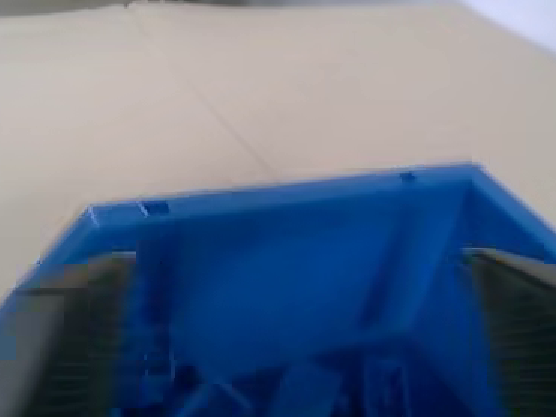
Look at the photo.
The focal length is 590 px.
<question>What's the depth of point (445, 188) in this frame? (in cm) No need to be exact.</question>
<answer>21 cm</answer>
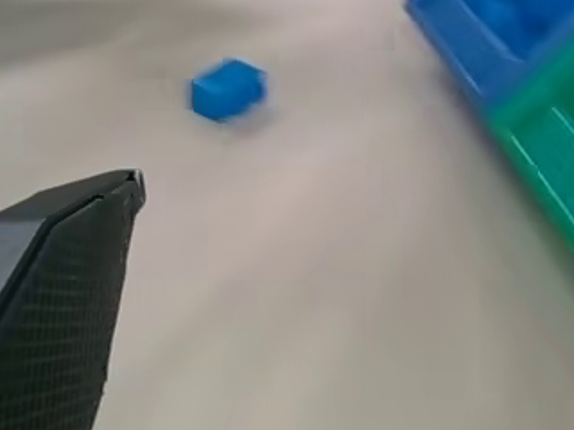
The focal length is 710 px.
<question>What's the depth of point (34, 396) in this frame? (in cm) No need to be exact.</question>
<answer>7 cm</answer>
